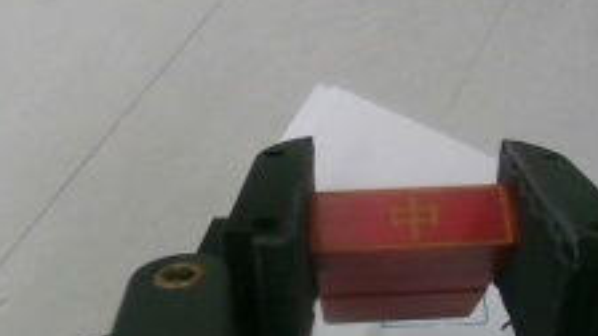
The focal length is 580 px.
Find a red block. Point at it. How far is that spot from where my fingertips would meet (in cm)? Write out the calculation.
Where the fingertips would meet: pixel (391, 217), depth ≈ 10.8 cm
Red block: pixel (409, 246), depth ≈ 8.6 cm
Ahead = object depth - fingertip depth = 8.6 - 10.8 = -2.2 cm
Right of the fingertips ≈ 0.2 cm
Down from the fingertips ≈ 0.5 cm
Total distance = sqrt(ahead^2 + right^2 + down^2) = sqrt((-2.2)^2 + 0.2^2 + 0.5^2) = 2.3 cm
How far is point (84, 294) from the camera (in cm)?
16.3
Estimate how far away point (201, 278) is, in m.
0.076
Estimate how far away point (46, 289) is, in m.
0.163
